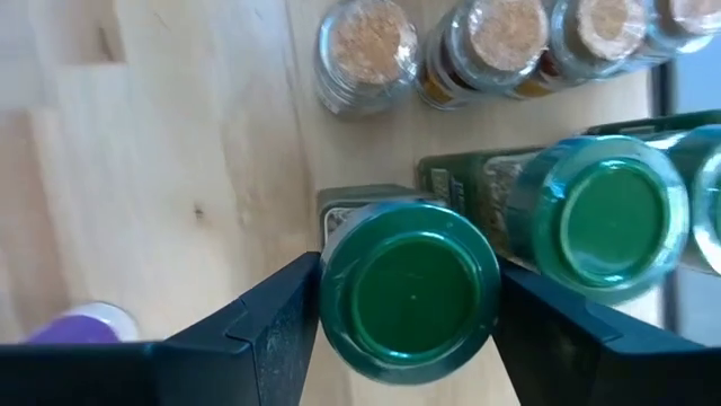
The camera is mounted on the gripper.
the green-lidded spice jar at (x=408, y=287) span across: 4.2 centimetres
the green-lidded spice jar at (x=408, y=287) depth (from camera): 8.4 centimetres
